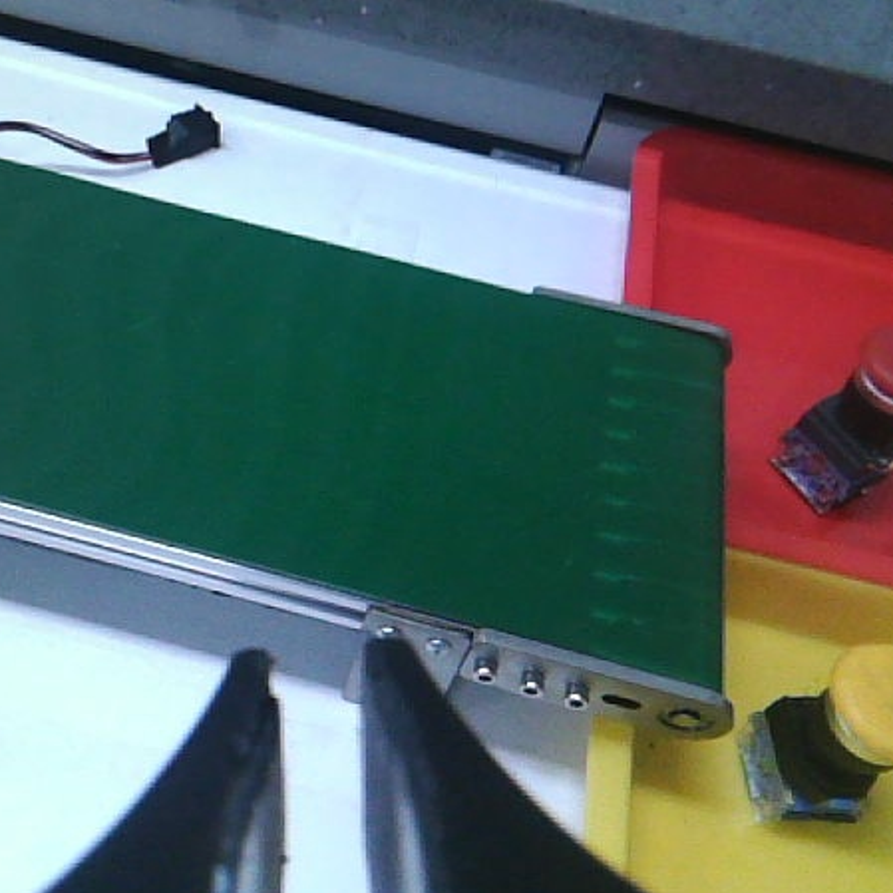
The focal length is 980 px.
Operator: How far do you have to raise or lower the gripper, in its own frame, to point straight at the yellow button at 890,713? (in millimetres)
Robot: 101 millimetres down
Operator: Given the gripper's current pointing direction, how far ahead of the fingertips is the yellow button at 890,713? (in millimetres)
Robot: approximately 146 millimetres
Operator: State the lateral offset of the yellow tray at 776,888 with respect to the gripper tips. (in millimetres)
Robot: 150 millimetres to the right
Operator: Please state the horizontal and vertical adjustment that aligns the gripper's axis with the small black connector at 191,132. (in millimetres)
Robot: 69 millimetres to the left, 47 millimetres up
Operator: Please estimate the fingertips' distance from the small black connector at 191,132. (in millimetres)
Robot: approximately 445 millimetres
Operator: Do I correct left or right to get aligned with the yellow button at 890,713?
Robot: right
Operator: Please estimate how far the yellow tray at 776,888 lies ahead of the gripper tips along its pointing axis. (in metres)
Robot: approximately 0.159 metres
